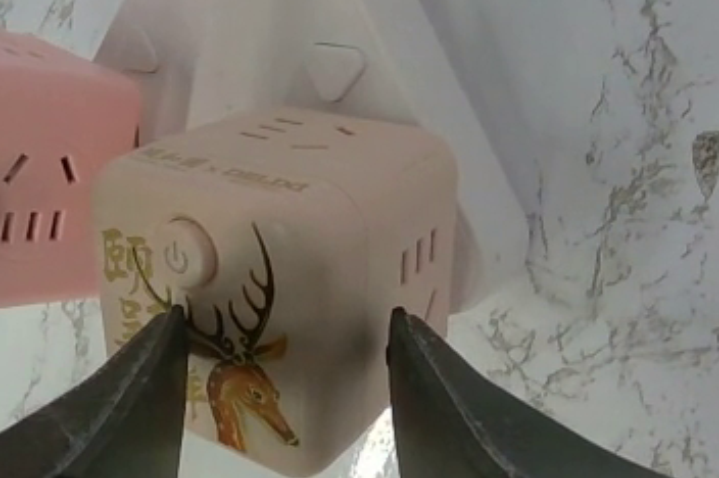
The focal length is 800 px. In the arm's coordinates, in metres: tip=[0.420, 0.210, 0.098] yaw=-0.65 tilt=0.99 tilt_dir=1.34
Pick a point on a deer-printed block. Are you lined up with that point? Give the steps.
Deer-printed block: at (291, 225)
Spot straight below the gripper: (288, 333)
Error right in the picture ≈ 0.010 m
Error up in the picture ≈ 0.020 m
Picture right, in the arm's axes = (cos(yaw), sin(yaw)) = (cos(-0.65), sin(-0.65)) = (0.796, -0.605)
Picture up, in the arm's axes = (-sin(yaw), cos(yaw)) = (0.605, 0.796)
Move = error right × picture right + error up × picture up = 0.010 × (0.796, -0.605) + 0.020 × (0.605, 0.796) = (0.020, 0.010) m
Goal = tip + move = (0.420, 0.210) + (0.020, 0.010) = (0.440, 0.220) m
Distance to move = √(0.020² + 0.010²) = 0.022 m
Lined up (within 0.02 m)? 0.022 ≥ 0.02, so no
